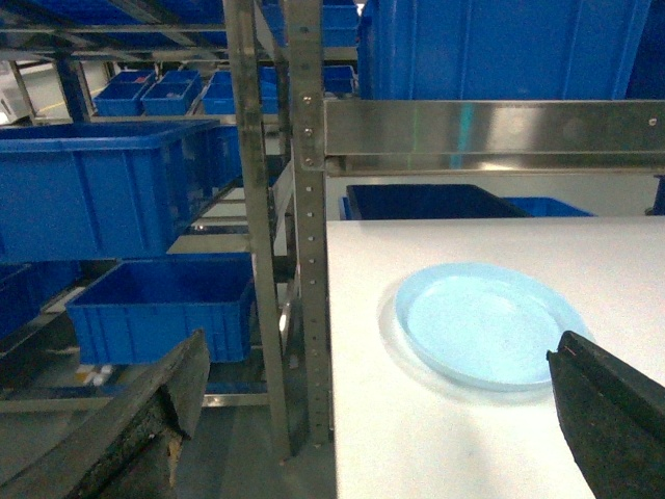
Tell me the distance from the camera to the pale blue plate @ <483, 325>. Answer in centimetres. Format: JSON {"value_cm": 42.4}
Give me the depth of the spot at <488, 57>. Answer in centimetres. Format: JSON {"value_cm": 53.4}
Can you tell how far the spot at <485, 83> is from the camera? Answer in centimetres. Format: JSON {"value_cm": 54.7}
How far away from the viewer does the spot at <306, 461> sit? Answer in centimetres. Format: JSON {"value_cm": 108.6}
